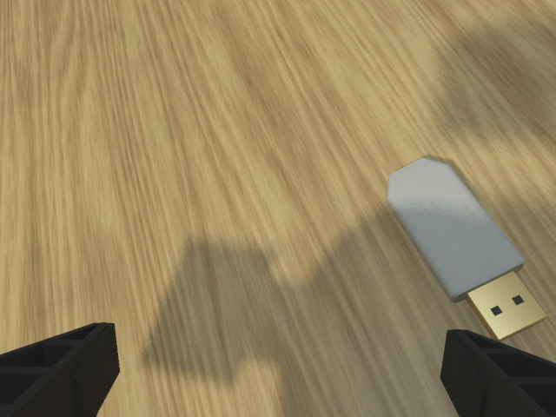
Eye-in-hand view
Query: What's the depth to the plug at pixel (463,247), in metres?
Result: approximately 0.104 m
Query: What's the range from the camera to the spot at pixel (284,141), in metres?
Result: approximately 0.143 m
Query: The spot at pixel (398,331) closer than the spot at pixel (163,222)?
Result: yes
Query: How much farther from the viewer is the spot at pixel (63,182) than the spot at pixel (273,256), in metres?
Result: approximately 0.037 m
